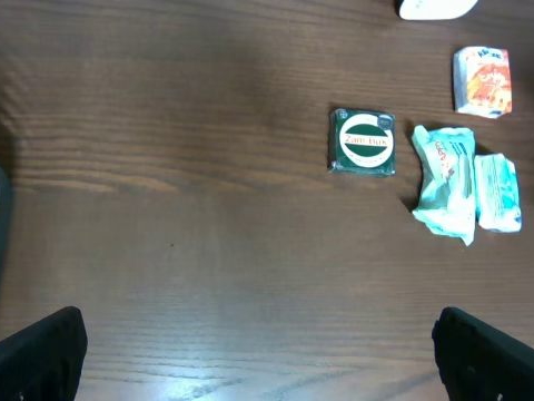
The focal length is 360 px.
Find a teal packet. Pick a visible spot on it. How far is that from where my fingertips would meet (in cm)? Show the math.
Where the fingertips would meet: at (252, 329), depth ≈ 9.5 cm
Teal packet: at (445, 146), depth ≈ 36.9 cm
Ahead = object depth - fingertip depth = 36.9 - 9.5 = 27.4 cm
Right of the fingertips ≈ 19.5 cm
Down from the fingertips ≈ -9.0 cm
Distance = sqrt(ahead^2 + right^2 + down^2) = sqrt(27.4^2 + 19.5^2 + (-9.0)^2) = 34.8 cm
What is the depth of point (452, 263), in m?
0.379
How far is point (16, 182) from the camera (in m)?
0.349
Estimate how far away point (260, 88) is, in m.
0.389
